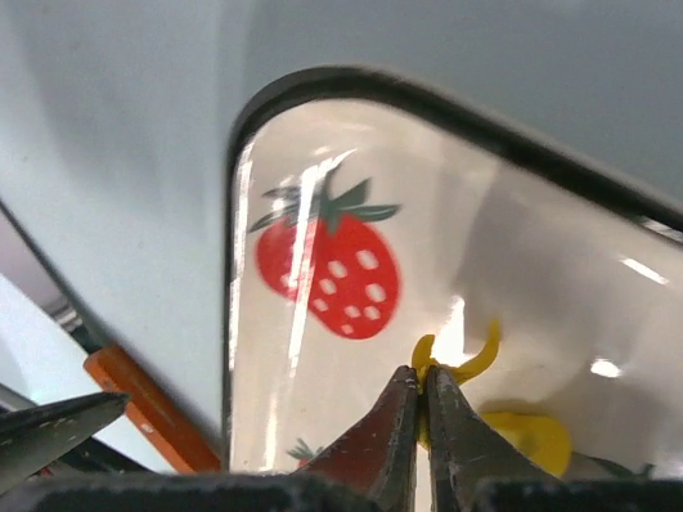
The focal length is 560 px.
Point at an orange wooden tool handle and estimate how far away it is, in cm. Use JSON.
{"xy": [169, 430], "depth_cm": 28.3}
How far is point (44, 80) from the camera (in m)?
0.175
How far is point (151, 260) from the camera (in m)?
0.215
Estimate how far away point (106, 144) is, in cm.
18.3
